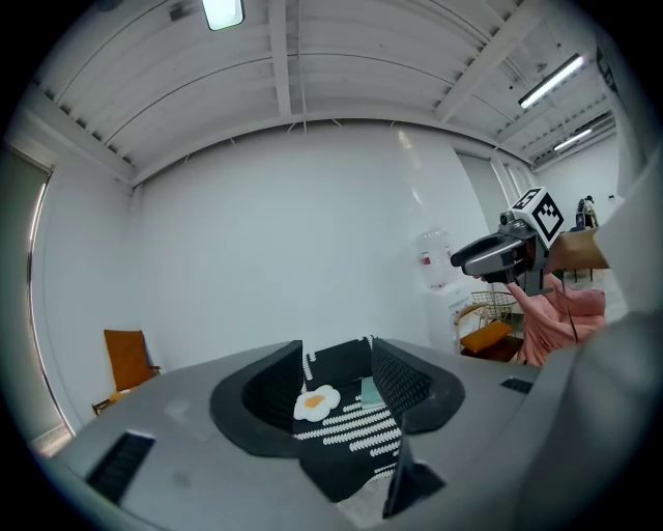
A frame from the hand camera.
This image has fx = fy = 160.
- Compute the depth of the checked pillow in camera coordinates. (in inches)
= not in frame
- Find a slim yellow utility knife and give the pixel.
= not in the image
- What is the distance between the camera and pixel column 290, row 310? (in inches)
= 44.3
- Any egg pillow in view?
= yes
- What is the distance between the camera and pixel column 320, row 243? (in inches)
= 47.5
